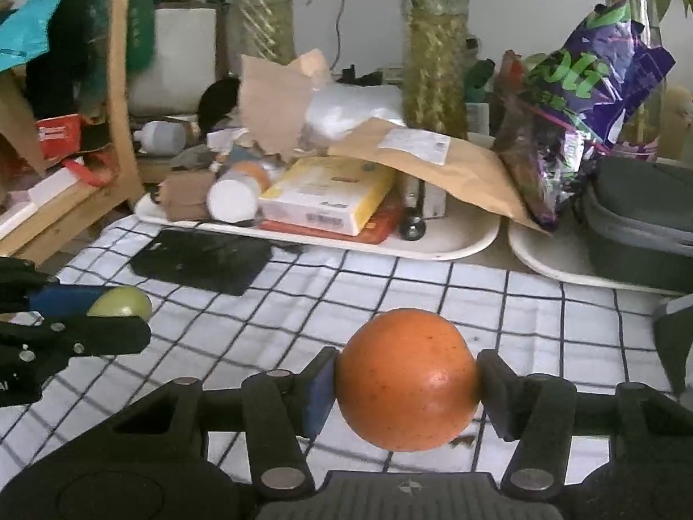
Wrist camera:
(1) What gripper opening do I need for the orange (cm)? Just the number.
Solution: 4.3
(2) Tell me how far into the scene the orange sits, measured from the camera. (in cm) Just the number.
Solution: 11.5
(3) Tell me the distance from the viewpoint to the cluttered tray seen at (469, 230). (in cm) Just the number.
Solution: 39.2
